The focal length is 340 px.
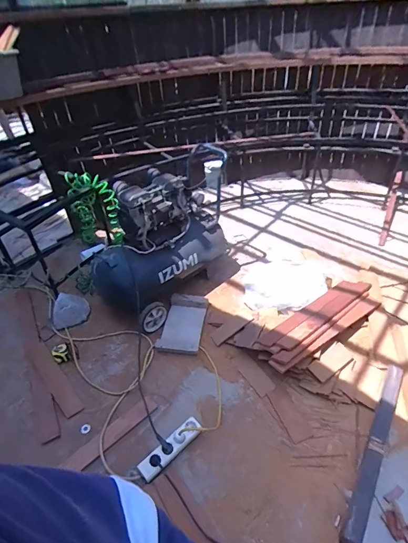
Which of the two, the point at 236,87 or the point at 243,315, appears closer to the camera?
the point at 243,315

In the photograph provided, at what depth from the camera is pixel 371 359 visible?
1.368m

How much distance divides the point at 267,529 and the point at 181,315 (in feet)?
2.808

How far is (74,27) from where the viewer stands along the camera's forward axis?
6.700 ft

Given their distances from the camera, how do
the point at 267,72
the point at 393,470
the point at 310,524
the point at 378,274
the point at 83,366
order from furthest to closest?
the point at 267,72 → the point at 378,274 → the point at 83,366 → the point at 393,470 → the point at 310,524

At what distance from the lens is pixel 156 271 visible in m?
1.454

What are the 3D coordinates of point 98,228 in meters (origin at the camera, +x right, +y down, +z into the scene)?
(-0.593, -0.244, 1.915)

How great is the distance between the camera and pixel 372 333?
1457 mm

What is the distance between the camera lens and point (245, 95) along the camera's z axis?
255.7 centimetres

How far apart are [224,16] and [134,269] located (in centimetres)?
203.2

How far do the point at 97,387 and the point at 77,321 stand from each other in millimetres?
355

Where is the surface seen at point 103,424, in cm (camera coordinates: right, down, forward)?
(-35.7, 54.4, 121.3)

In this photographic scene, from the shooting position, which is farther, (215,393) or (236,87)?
(236,87)

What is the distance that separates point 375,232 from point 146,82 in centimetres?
178.5

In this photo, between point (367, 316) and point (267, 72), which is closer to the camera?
point (367, 316)

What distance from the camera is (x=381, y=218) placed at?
2131mm

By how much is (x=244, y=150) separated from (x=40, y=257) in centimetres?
148.8

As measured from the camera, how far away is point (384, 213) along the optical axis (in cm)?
215.9

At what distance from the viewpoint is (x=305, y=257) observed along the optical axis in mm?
1796

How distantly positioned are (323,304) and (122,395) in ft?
3.039

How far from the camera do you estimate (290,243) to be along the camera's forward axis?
1968 millimetres

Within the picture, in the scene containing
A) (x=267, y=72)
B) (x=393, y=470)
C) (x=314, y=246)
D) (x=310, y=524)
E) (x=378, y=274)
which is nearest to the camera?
(x=310, y=524)

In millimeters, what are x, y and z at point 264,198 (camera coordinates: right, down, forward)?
(428, -517, 2419)
